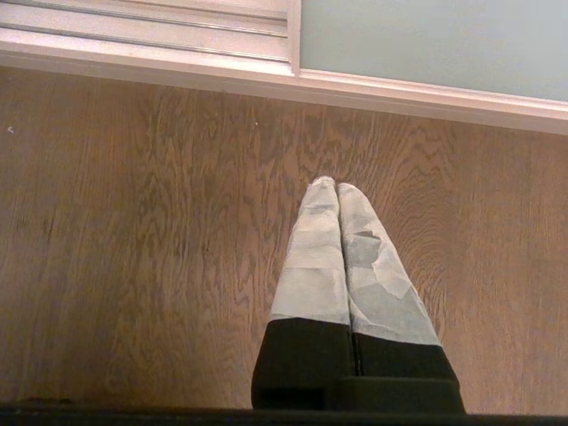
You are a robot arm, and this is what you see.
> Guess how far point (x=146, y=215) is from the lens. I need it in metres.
Approximately 0.637 m
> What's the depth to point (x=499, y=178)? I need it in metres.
Approximately 0.642 m
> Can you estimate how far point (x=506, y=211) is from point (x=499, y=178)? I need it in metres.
Approximately 0.057 m
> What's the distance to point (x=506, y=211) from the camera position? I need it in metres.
Approximately 0.637 m
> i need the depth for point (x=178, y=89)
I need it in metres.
Approximately 0.661 m
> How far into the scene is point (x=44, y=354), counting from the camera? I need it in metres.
Approximately 0.613 m
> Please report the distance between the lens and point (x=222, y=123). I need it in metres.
Approximately 0.654 m
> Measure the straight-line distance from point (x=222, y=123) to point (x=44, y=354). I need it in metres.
Approximately 0.467 m
